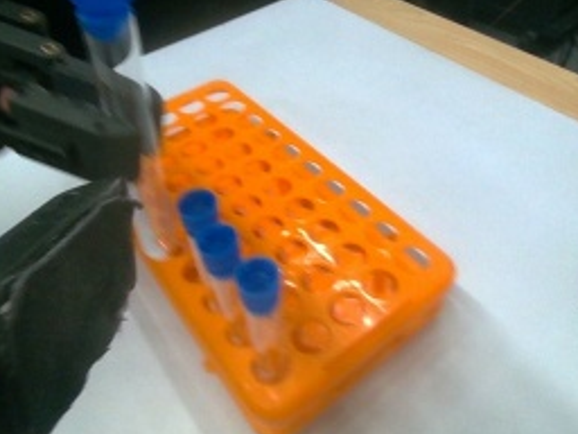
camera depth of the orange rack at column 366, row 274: 25.1 cm
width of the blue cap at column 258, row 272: 1.4 cm
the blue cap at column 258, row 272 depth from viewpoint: 17.4 cm
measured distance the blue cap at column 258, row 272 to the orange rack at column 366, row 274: 9.2 cm
